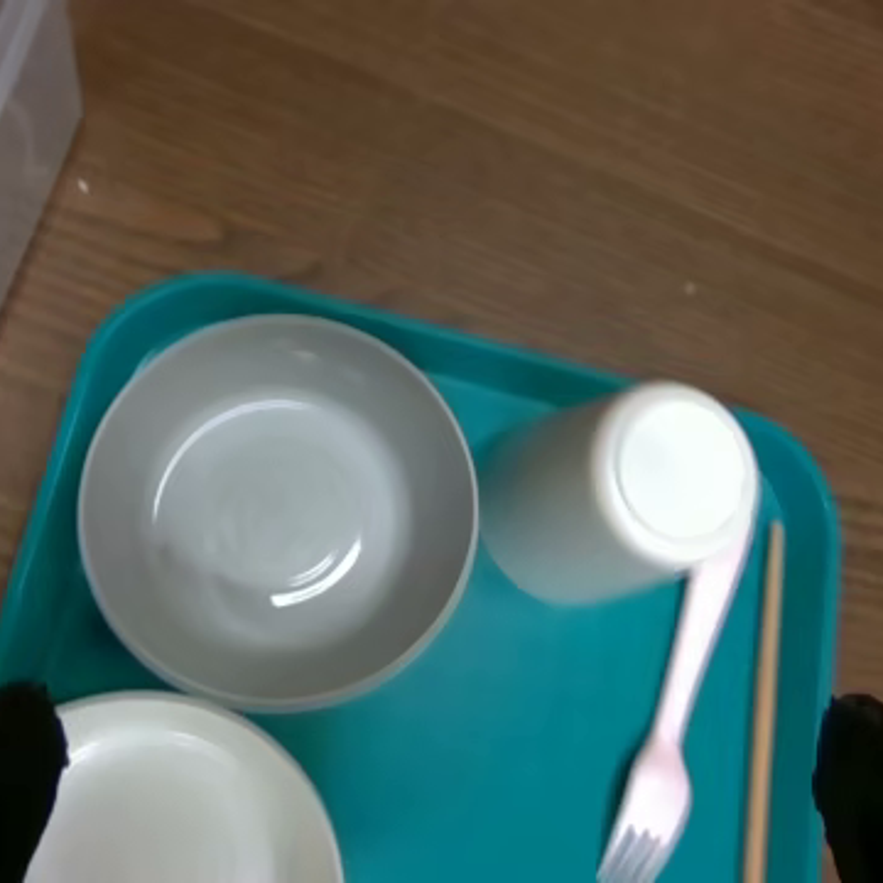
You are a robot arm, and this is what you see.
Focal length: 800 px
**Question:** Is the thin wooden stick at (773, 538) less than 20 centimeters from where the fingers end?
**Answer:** no

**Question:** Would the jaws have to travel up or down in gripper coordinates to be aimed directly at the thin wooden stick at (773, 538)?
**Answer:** down

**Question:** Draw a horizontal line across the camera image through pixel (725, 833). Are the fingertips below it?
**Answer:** no

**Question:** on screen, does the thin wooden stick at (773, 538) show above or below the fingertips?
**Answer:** above

